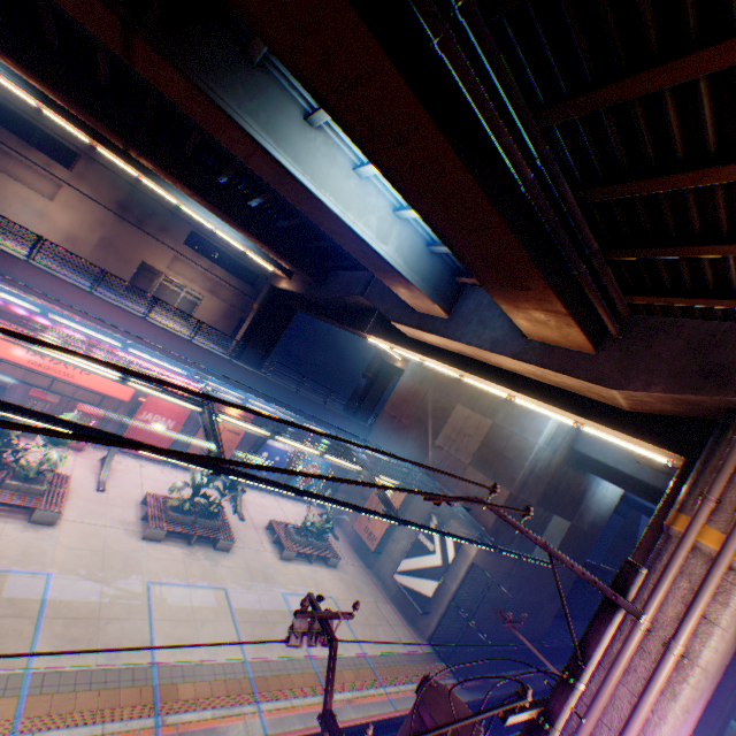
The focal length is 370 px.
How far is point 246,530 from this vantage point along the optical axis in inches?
781

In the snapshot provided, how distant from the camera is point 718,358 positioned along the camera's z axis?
7.72 metres

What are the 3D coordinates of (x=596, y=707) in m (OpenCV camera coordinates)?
(4.32, 6.43, 6.96)

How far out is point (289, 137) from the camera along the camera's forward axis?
9.30 meters

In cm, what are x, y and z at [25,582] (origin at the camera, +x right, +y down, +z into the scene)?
(-1007, 632, 1084)

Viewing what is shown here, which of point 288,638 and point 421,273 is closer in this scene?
point 288,638

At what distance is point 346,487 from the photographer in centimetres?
2856

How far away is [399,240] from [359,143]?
207 inches

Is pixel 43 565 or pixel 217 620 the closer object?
pixel 43 565

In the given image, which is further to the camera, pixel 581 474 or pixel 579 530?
pixel 579 530

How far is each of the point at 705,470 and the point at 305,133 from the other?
39.1 ft

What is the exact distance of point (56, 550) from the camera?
40.7 ft

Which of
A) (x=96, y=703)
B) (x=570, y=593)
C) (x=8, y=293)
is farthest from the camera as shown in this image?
(x=570, y=593)

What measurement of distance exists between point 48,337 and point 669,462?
78.5 ft

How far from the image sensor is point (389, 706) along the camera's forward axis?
46.0 feet

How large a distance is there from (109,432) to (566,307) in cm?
1016

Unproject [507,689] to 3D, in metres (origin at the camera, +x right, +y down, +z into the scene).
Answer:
(7.40, 17.02, 19.48)

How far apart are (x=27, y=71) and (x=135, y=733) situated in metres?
22.5

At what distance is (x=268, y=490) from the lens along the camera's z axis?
84.7ft

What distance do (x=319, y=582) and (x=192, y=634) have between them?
7.88 m

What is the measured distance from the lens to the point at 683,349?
8219mm

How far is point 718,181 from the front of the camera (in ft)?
17.6

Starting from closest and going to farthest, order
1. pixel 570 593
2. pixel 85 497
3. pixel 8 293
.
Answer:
pixel 8 293 < pixel 85 497 < pixel 570 593
